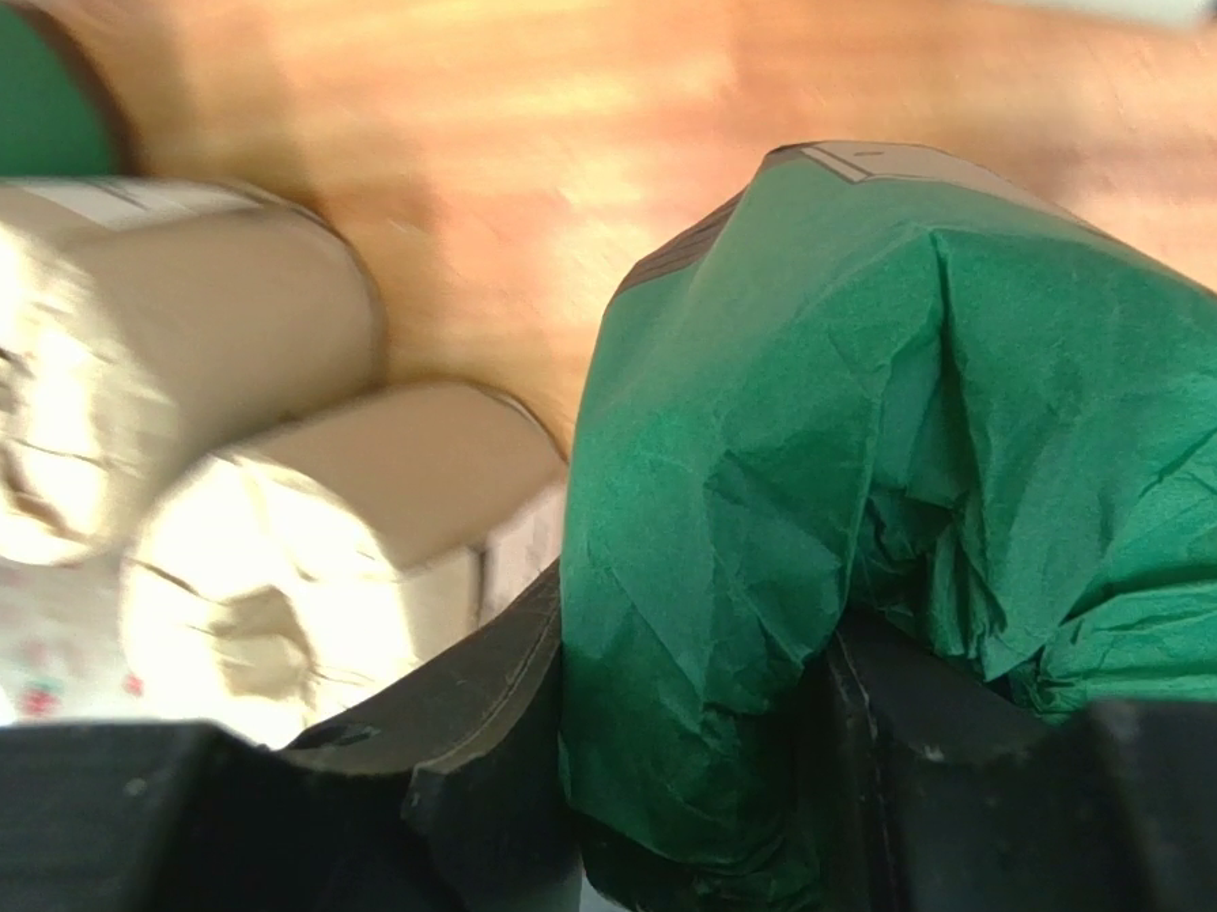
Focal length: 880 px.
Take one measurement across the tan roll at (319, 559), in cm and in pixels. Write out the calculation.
Real size ≈ 14.7 cm
Edge pixels: (130, 664), (546, 435)
Size in the image = √((546 - 130)² + (664 - 435)²) = 475 px
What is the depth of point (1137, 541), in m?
0.103
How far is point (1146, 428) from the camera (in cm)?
9.8
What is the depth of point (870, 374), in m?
0.094
